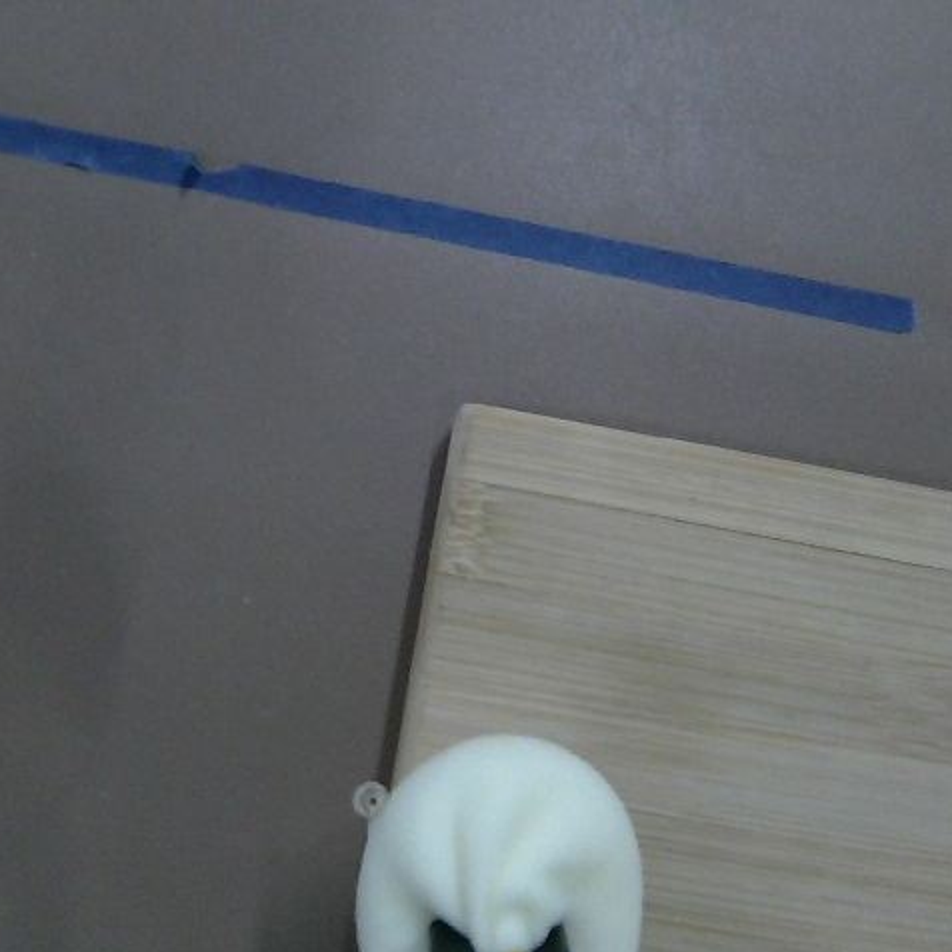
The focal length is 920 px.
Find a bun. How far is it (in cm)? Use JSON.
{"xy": [501, 851], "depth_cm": 15.6}
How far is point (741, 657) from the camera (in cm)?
22.3
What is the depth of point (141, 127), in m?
0.24
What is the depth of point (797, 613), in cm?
22.6
